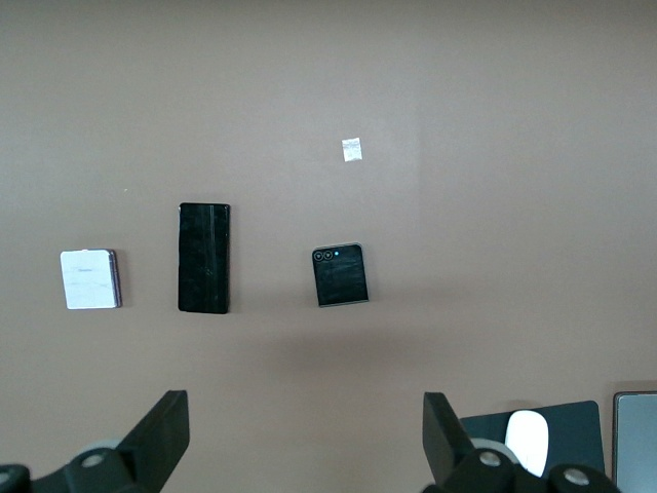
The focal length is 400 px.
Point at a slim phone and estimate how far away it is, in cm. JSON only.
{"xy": [203, 236], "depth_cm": 55.6}
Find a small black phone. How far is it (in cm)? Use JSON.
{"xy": [341, 282], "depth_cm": 56.2}
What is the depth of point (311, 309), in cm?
57.4
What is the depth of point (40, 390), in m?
0.606
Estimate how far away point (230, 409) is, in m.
0.598
